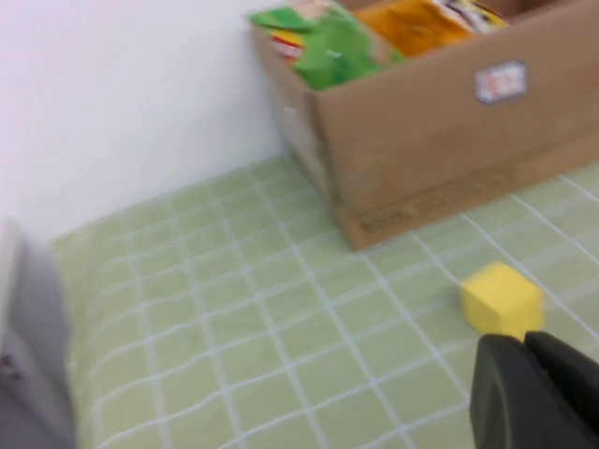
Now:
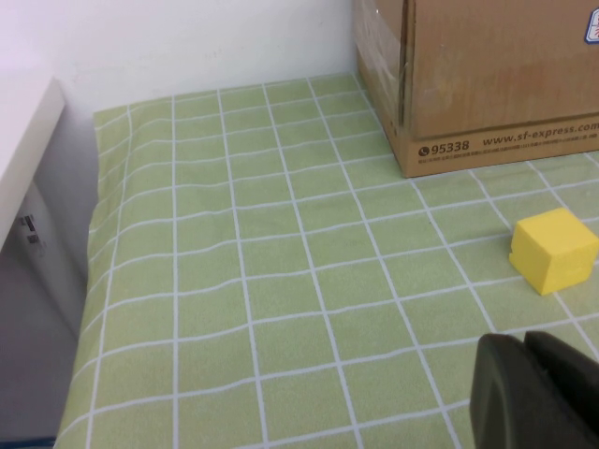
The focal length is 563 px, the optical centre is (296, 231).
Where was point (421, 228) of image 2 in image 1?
[380, 301]
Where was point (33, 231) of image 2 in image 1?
[14, 369]
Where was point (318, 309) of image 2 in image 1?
[301, 407]
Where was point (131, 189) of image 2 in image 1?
[100, 317]
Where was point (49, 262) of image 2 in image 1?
[32, 391]
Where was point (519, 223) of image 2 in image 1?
[467, 286]
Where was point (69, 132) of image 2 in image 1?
[31, 264]
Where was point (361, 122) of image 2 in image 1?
[305, 201]
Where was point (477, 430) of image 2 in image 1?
on the gripper
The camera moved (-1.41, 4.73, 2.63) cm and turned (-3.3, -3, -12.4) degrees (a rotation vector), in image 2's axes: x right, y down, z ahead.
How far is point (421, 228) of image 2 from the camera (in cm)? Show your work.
In image 1: (380, 301)
Lens distortion: small
With the camera's turn undone = (380, 301) rotated by (3.3, 3, 12.4) degrees = (396, 289)
Parallax in y = 289 − 228 = 61 px
Pixels from centre = 289 − 231 = 58 px
Depth = (focal length × move down − pixels from centre × move ahead) / parallax = (563 × 4.73 − 58 × 2.63) / 61 = (2662.99 − 152.54) / 61 = 2510.45 / 61 = 41.2 cm
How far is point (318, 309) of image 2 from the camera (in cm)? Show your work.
In image 1: (301, 407)
Lens distortion: small
With the camera's turn undone = (301, 407) rotated by (3.3, 3, 12.4) degrees = (296, 372)
Parallax in y = 372 − 309 = 63 px
Pixels from centre = 372 − 231 = 141 px
Depth = (focal length × move down − pixels from centre × move ahead) / parallax = (563 × 4.73 − 141 × 2.63) / 63 = (2662.99 − 370.83) / 63 = 2292.16 / 63 = 36.4 cm
